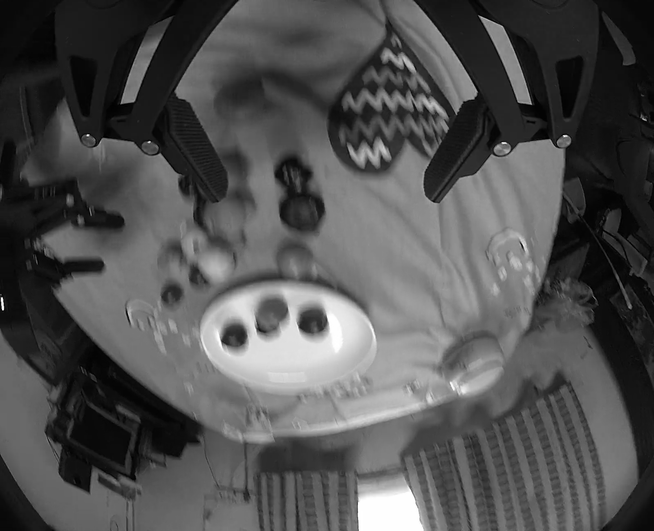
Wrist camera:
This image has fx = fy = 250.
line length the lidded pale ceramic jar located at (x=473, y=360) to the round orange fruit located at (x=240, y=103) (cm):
50.9
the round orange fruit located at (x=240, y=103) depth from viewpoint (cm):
16.0
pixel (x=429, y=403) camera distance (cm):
59.9
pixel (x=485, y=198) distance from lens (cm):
24.7
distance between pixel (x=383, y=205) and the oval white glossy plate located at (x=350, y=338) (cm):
20.8
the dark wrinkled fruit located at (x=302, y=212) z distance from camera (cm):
23.9
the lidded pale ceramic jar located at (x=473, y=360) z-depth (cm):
38.8
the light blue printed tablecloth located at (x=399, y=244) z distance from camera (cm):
28.8
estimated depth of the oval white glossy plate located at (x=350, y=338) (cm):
37.1
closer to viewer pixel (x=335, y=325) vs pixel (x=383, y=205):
pixel (x=383, y=205)
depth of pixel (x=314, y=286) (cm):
27.9
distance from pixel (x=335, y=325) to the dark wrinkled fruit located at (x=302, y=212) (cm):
18.4
